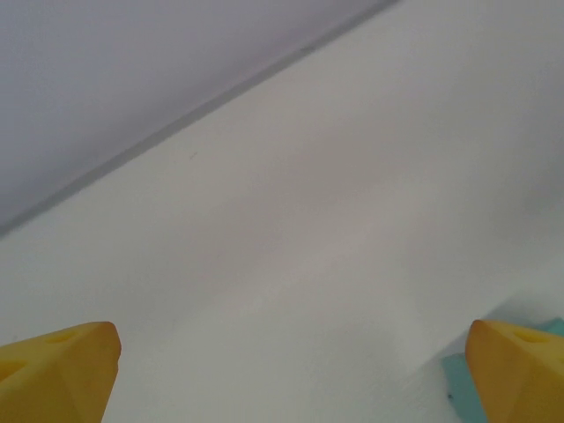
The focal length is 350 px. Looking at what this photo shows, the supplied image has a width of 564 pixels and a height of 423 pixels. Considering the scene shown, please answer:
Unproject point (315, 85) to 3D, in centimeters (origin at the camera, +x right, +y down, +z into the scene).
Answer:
(5.1, -17.4, 47.4)

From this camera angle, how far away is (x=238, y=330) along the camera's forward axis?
347mm

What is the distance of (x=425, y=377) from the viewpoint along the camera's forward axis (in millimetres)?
300

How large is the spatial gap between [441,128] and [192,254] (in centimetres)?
32.7

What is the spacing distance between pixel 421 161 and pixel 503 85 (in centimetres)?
15.2

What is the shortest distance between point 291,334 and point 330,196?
6.17 inches

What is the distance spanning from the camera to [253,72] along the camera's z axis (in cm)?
50.9

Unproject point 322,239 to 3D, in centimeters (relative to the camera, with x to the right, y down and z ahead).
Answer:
(4.7, 3.0, 37.4)

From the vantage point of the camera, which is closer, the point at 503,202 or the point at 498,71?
the point at 503,202

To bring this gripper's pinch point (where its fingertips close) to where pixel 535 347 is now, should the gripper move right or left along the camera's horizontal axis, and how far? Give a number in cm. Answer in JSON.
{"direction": "right", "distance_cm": 5.3}

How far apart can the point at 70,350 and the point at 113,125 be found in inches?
17.76

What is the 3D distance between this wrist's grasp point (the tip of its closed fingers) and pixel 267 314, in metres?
0.265

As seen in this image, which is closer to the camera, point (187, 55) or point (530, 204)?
point (530, 204)

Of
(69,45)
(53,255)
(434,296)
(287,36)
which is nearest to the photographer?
(434,296)

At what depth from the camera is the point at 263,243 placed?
0.383 m

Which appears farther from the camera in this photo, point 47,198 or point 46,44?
point 47,198

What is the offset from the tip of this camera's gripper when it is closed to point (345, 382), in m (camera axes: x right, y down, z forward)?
(0.058, 0.119, 0.216)

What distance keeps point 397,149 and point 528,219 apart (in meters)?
0.152

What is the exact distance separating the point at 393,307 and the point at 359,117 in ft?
0.776

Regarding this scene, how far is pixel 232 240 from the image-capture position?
1.287 feet

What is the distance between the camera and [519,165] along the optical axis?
370mm

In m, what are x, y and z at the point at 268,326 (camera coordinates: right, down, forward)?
(-0.011, 0.114, 0.343)

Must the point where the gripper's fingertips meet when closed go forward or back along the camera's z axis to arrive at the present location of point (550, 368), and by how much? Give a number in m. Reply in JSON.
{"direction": "back", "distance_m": 0.028}

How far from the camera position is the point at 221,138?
0.461 metres

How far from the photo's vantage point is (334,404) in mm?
303

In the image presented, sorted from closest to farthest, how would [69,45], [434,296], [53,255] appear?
[434,296]
[69,45]
[53,255]

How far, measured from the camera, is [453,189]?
14.66 inches
